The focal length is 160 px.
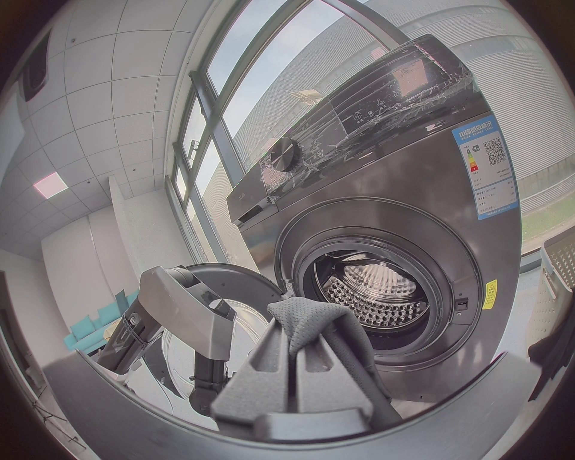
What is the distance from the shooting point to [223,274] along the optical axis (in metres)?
0.354

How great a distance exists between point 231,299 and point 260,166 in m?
0.322

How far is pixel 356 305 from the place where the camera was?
17.73 inches

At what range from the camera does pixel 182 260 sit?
3.194 meters

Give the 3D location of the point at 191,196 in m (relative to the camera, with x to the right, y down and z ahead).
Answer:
(-1.728, -0.609, 2.493)

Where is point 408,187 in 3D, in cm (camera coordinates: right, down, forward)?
(15.2, -5.3, 16.2)

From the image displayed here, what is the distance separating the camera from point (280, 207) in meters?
0.319

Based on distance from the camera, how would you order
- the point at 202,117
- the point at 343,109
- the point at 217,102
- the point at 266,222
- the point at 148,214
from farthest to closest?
the point at 148,214 > the point at 202,117 > the point at 217,102 > the point at 266,222 > the point at 343,109

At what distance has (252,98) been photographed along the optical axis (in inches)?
42.27

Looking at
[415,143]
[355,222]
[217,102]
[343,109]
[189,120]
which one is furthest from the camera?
[189,120]

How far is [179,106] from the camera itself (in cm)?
163.6

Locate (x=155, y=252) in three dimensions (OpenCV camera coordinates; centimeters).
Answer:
(-301.7, 51.3, 285.0)

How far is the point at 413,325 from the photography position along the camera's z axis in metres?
0.265

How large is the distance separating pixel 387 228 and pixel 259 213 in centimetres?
27.6

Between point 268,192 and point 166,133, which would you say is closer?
point 268,192

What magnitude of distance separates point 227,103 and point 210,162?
0.797 metres

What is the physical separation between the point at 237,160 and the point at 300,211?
139.5cm

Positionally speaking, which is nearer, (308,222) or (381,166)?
(381,166)

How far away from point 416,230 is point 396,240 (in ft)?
0.113

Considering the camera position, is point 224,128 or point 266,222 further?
point 224,128

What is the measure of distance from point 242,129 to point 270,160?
1341mm

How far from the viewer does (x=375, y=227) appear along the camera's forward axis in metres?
0.216

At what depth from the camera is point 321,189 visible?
0.243m
